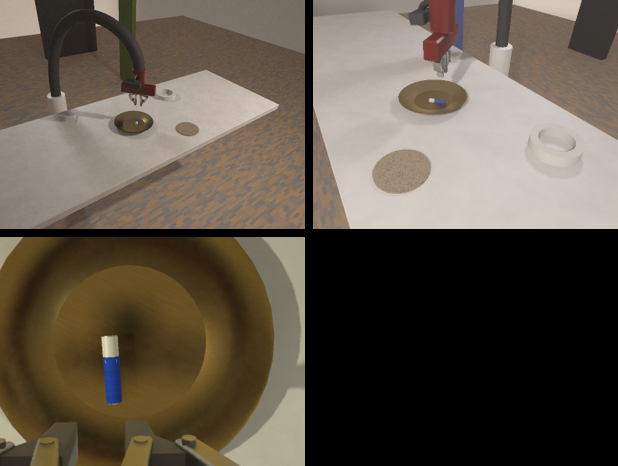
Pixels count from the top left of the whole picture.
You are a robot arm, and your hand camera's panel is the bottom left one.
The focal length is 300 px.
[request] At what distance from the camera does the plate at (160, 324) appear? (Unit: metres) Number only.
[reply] 0.199
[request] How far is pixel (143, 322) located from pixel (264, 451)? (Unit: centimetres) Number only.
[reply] 12.7
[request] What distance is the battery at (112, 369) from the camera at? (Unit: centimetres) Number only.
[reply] 18.9
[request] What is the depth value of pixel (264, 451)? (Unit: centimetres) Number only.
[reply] 21.9
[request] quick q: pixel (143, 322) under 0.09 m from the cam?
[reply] no
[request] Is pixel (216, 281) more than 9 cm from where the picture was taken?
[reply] yes
